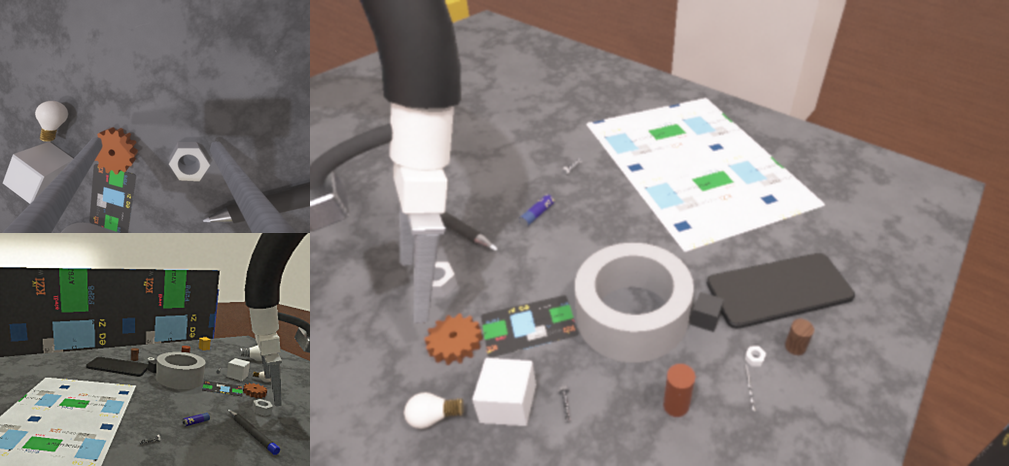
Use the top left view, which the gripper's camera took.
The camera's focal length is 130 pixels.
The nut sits 0.051 m from the gripper's fingertips.
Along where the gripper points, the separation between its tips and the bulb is 0.028 m.
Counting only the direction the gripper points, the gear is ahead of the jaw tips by 0.021 m.
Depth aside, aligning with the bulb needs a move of 0.107 m left and 0.008 m up.
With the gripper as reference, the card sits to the left.
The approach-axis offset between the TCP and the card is 0.014 m.
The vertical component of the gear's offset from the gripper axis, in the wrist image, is 0.023 m down.
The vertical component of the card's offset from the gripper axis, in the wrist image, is 0.095 m down.
